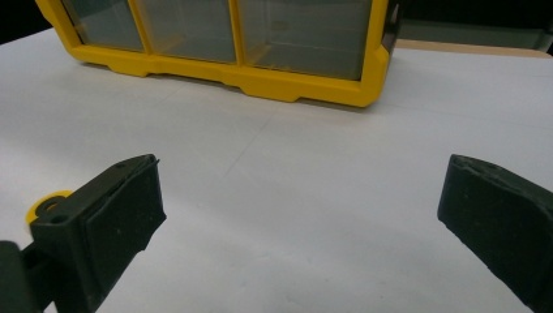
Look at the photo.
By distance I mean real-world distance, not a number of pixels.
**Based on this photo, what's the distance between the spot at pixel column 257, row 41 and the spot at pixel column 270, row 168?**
~12.4 centimeters

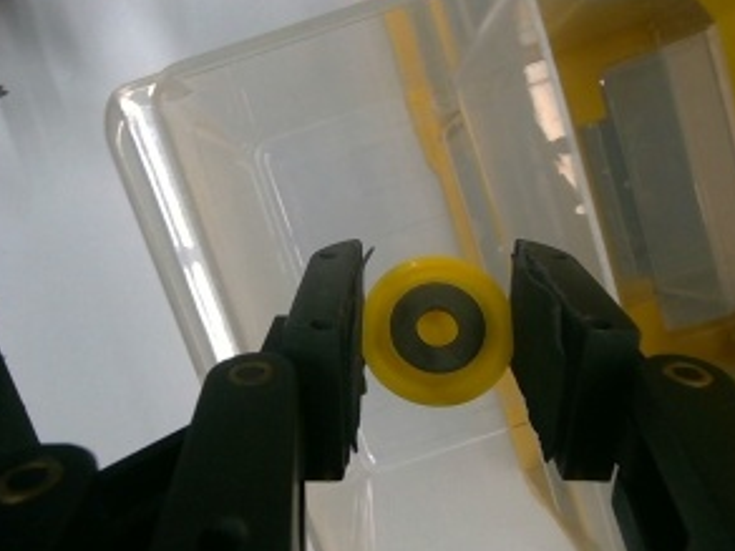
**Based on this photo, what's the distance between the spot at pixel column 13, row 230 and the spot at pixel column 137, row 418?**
~15.4 centimeters

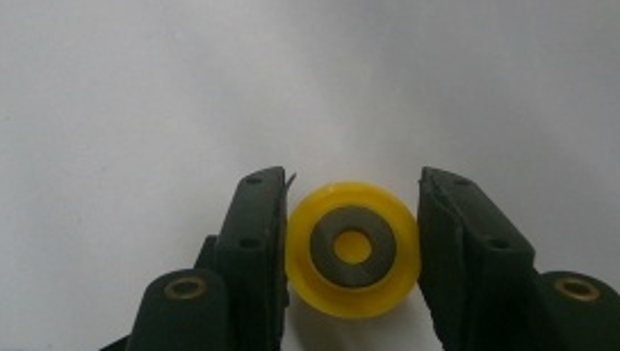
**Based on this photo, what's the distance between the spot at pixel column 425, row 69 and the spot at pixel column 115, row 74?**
~9.0 centimeters

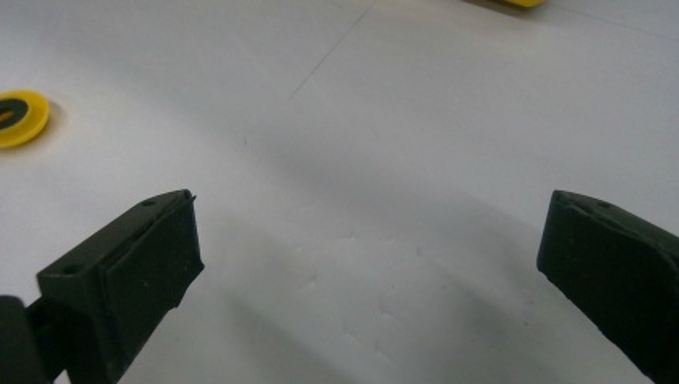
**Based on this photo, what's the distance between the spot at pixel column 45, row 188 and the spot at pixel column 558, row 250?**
~16.4 centimeters

